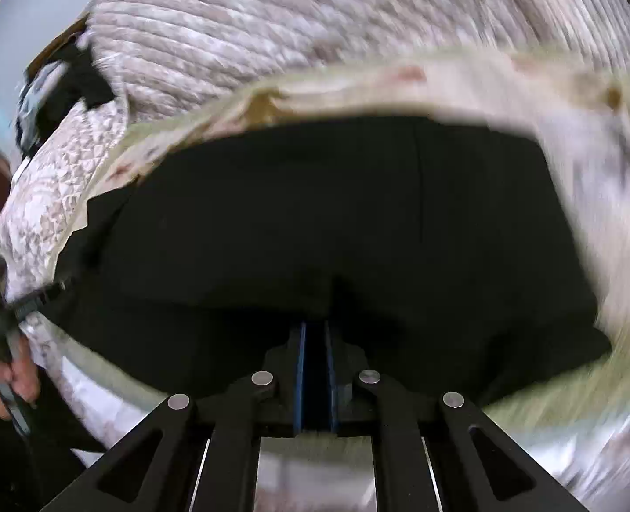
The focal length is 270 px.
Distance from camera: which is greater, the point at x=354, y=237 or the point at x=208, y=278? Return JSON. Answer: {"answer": "point at x=208, y=278"}
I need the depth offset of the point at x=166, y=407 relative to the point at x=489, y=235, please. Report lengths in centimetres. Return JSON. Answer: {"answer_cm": -4.9}
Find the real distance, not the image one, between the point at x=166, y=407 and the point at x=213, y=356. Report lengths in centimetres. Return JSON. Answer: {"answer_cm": 8.1}
